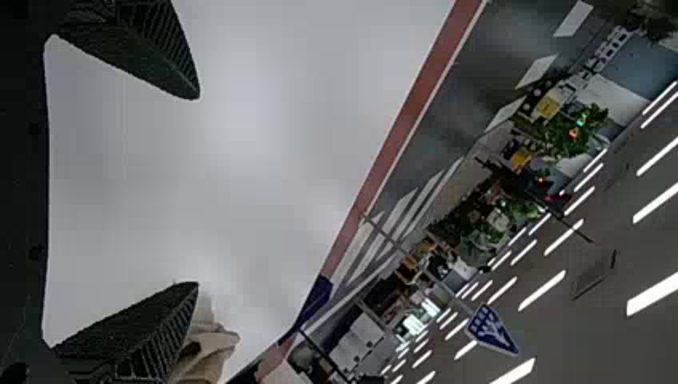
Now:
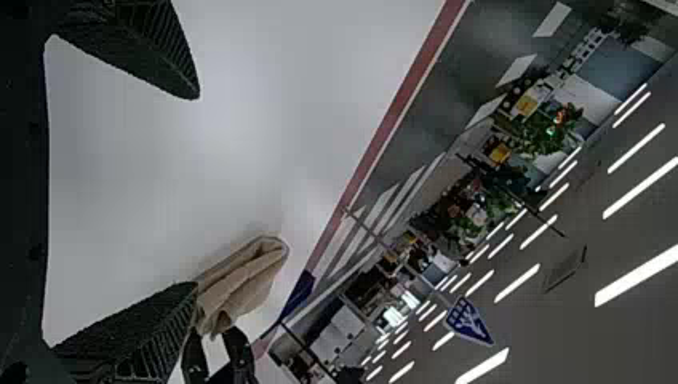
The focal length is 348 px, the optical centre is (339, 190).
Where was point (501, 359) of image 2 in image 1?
[526, 370]
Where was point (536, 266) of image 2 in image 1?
[562, 272]
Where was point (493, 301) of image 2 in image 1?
[517, 309]
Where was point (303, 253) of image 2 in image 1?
[317, 257]
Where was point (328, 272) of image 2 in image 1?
[346, 279]
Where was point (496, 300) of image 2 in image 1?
[520, 307]
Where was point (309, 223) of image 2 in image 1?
[323, 225]
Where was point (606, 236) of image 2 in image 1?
[638, 240]
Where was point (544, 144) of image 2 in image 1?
[567, 147]
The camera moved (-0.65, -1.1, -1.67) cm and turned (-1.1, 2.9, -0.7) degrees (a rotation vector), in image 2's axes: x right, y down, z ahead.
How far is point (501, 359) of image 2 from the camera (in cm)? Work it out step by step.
Match in image 1: (526, 370)
Lens distortion: small
Corrected for the turn = (526, 370) rotated by (1.1, -2.9, 0.7) degrees = (500, 359)
Disparity in x = 500 - 501 = -1 px, too small to triangulate
Depth ≈ 476.1 cm
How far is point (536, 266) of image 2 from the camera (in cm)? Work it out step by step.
Match in image 1: (562, 272)
Lens distortion: small
Corrected for the turn = (562, 272) rotated by (1.1, -2.9, 0.7) degrees = (536, 265)
Disparity in y = 265 - 266 = -1 px, too small to triangulate
Depth ≈ 640.1 cm
